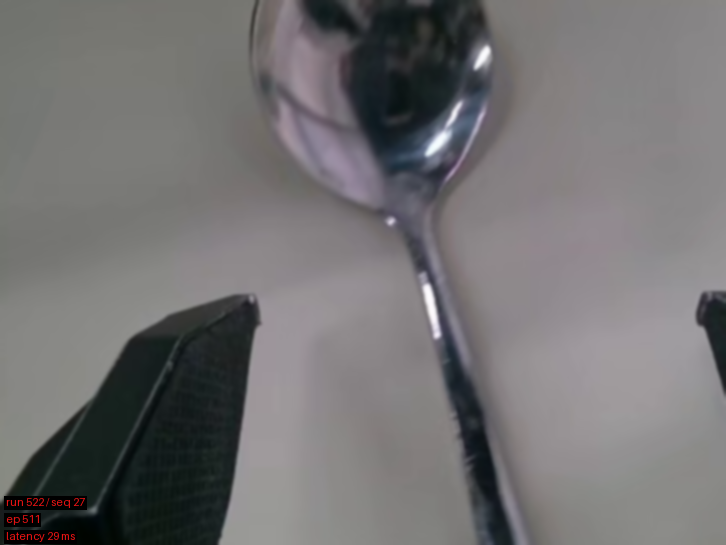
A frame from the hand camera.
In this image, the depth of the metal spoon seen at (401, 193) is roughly 12.4 cm.
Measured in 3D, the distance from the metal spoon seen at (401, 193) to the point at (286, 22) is 3.7 cm.
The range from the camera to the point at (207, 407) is 8.0 cm.
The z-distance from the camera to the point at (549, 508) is 11.0 cm.
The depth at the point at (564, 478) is 11.2 cm.
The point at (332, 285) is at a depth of 12.4 cm.
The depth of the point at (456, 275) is 12.6 cm.
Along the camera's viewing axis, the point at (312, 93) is 11.9 cm out.
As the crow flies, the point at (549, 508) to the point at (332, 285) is 5.4 cm.
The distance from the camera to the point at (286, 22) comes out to 11.8 cm.
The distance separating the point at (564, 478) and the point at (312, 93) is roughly 8.0 cm.
